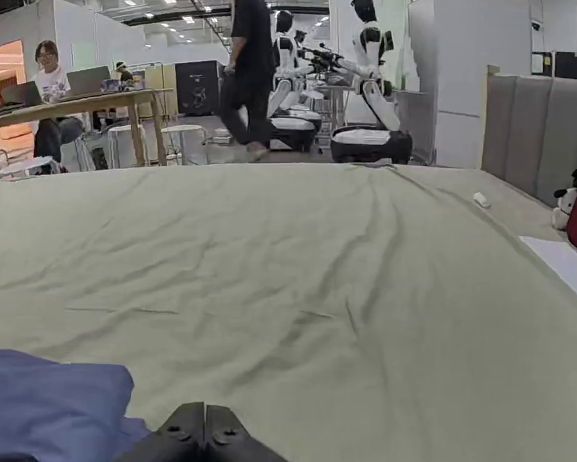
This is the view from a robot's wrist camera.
(1) How far away does the spot at (350, 51) sit from the point where this was shot? Report lengths in mm.
Solution: I'd say 2802 millimetres.
(2) Is the spot at (430, 394) at a shallower depth than the spot at (133, 123)?
Solution: yes
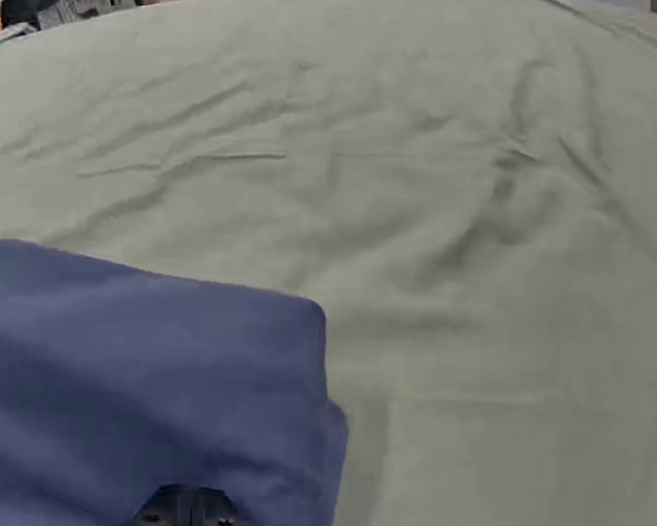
(3) How far away does the spot at (6, 134) sit from the point where this was shot? Report lengths in mm.
Solution: I'd say 365 millimetres.
(4) Is the spot at (105, 74) at a shallower depth than the spot at (360, 87)?
Solution: no
